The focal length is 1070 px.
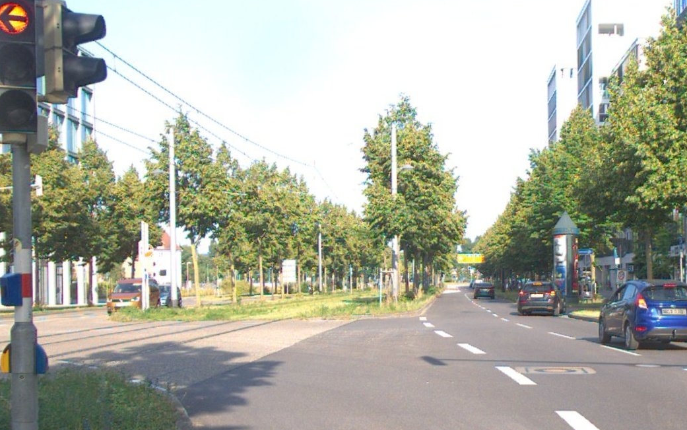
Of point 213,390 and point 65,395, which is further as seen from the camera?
point 213,390

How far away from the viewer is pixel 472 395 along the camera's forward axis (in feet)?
44.5

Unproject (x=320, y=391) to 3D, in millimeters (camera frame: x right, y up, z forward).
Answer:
(-310, -2220, 14120)

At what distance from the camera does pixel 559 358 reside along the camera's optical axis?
19.1 m

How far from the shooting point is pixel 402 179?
5776 centimetres

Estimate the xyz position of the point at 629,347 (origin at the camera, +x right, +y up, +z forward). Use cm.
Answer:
(615, -270, 2238)

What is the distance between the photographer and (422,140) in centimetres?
5858

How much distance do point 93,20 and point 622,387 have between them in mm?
9775

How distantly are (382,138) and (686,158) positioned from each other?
2438 cm

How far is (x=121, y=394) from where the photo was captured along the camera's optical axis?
1133cm

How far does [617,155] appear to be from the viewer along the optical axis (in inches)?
1520

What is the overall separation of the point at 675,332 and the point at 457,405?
10.1 meters

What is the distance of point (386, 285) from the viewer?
49054 millimetres

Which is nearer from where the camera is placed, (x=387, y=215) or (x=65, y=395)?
(x=65, y=395)

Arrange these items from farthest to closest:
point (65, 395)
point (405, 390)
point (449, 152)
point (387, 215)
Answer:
point (449, 152) → point (387, 215) → point (405, 390) → point (65, 395)

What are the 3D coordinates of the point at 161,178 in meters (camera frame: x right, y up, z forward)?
(-9.51, 1.77, 57.62)

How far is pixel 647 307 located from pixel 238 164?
167 feet

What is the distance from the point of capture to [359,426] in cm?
1098

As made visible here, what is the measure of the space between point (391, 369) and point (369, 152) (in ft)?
137

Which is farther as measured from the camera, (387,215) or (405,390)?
(387,215)

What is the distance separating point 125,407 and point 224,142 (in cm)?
6073

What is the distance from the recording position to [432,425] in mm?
10905

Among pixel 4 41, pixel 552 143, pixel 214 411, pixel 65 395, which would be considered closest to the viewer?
pixel 4 41
